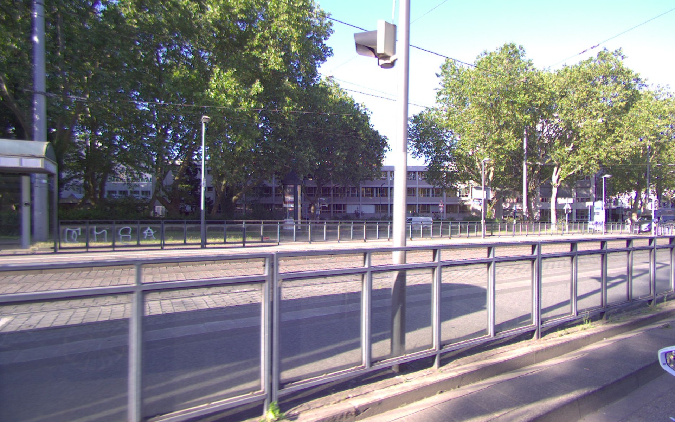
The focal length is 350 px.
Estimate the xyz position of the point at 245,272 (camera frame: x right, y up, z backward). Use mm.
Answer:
(-2421, -1434, -8840)

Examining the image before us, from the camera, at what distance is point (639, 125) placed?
35.8m

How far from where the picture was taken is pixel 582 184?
66.6 metres

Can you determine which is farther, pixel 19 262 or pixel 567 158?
pixel 567 158

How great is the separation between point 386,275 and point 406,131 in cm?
616

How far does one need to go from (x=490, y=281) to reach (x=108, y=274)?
8337 mm

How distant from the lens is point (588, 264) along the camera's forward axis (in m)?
8.34

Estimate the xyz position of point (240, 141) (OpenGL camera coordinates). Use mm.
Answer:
(-6407, 4472, -22294)

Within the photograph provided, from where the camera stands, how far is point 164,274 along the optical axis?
8.28m

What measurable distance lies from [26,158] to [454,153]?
4134cm

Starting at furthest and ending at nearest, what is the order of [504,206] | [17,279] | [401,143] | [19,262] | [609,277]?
[504,206] → [19,262] → [17,279] → [609,277] → [401,143]

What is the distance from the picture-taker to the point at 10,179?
96.3 feet

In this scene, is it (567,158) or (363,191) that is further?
(363,191)

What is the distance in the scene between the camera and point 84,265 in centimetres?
879

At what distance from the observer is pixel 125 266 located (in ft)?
30.2

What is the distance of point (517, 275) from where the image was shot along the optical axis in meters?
6.72

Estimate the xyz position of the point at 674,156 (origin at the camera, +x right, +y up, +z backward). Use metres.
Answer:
(46.94, 7.74, -48.65)

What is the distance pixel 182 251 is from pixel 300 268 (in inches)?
145

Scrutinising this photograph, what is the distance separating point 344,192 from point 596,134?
3924 cm

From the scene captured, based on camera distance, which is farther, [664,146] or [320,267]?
[664,146]

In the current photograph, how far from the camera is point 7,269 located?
805 cm

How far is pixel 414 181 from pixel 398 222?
66.2 metres

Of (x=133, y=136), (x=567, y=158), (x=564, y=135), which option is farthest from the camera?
(x=564, y=135)
